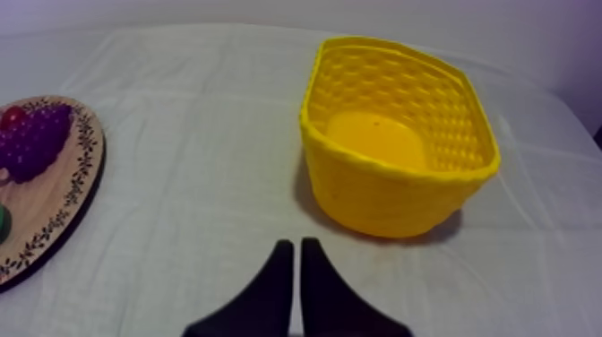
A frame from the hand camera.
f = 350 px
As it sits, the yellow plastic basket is one hundred four millimetres tall.
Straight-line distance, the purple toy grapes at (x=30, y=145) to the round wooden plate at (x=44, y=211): seventy-six millimetres.
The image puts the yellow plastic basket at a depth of two hundred sixty-eight millimetres.
